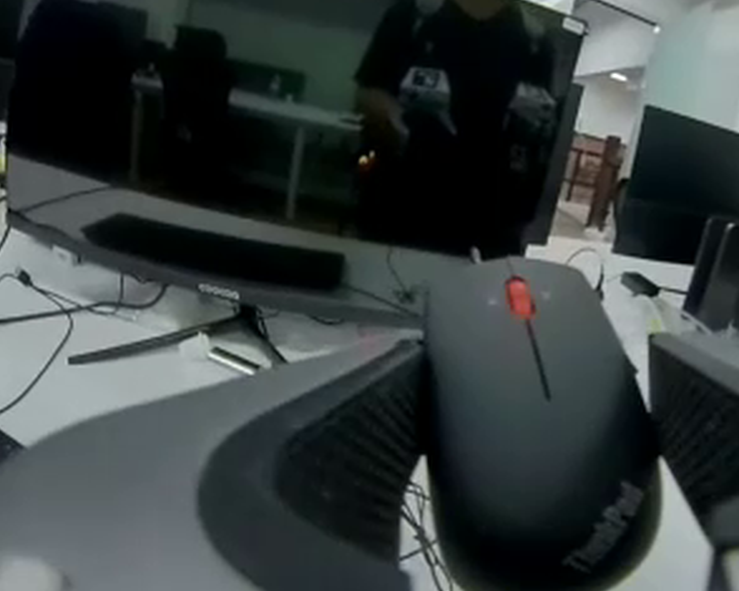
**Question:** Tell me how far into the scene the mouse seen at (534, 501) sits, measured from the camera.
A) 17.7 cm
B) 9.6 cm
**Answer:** B

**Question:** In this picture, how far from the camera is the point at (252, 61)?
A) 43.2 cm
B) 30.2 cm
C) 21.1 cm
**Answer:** B

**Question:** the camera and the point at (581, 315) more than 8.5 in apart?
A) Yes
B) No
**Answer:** B

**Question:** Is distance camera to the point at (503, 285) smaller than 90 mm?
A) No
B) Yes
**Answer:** A

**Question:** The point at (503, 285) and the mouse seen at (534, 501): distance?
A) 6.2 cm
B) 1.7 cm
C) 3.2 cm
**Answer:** A

